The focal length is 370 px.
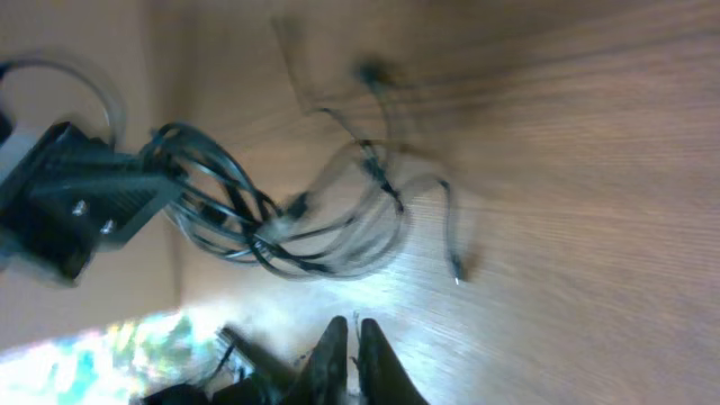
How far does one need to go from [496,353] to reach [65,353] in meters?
2.712

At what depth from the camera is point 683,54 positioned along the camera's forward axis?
164mm

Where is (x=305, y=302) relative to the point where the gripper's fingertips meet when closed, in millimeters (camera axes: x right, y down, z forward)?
(-62, 87, 348)

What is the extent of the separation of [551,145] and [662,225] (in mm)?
66

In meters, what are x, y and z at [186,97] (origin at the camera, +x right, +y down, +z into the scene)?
(-0.331, -0.202, 0.706)

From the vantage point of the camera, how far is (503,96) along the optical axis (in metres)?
0.229

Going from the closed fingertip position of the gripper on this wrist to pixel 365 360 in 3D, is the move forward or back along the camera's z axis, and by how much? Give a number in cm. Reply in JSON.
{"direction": "back", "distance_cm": 2.5}

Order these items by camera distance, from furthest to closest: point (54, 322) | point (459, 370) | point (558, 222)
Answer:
1. point (54, 322)
2. point (459, 370)
3. point (558, 222)

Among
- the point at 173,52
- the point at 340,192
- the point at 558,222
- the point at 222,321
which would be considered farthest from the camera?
the point at 173,52

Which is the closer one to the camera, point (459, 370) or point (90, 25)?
point (459, 370)

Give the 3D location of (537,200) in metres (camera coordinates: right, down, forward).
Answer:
(0.109, 0.000, 0.220)

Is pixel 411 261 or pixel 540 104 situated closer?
pixel 540 104

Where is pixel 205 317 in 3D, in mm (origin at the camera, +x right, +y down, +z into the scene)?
(-319, 246, 766)

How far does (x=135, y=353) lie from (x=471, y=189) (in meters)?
2.756

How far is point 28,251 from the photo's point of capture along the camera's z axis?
213 millimetres

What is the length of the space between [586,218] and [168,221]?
0.944 m

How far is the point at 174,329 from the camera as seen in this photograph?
2.486 m

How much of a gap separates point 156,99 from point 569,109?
0.929 meters

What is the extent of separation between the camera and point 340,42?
34.2cm

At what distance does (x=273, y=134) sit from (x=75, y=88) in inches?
25.58

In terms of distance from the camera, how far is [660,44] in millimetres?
169

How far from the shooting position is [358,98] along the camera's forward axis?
1.086 feet

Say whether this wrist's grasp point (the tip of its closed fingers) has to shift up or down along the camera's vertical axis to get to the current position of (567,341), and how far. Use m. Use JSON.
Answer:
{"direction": "down", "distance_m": 0.049}

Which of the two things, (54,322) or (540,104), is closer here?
(540,104)

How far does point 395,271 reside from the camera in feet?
1.048

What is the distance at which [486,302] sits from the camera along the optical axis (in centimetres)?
25.4

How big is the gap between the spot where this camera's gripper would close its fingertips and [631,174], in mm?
171
